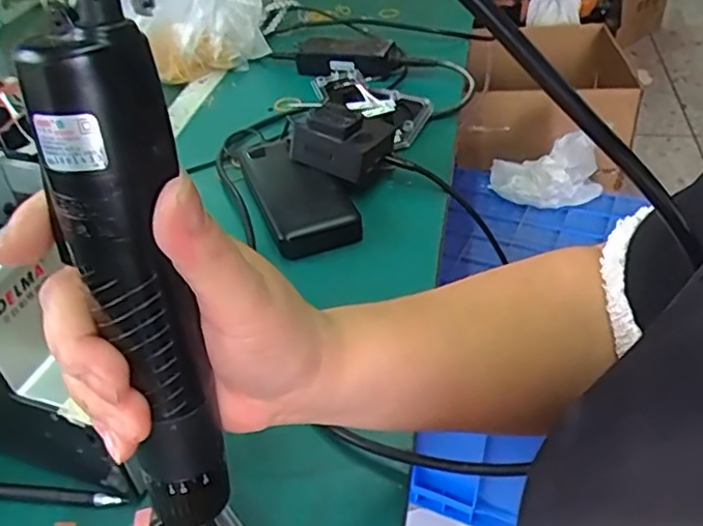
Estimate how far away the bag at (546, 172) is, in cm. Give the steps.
Edges: (488, 187), (596, 148)
Real size ≈ 21.6 cm
Size in the image = √((596 - 488)² + (187 - 148)²) = 115 px
Focal length ≈ 650 px
Distance = focal length × real size / size in the image = 650 × 21.6 / 115 = 122.1 cm
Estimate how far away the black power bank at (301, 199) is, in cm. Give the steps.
Edges: (275, 140), (328, 251)
Real size ≈ 11.4 cm
Size in the image = √((328 - 275)² + (251 - 140)²) = 123 px
Distance = focal length × real size / size in the image = 650 × 11.4 / 123 = 60.2 cm
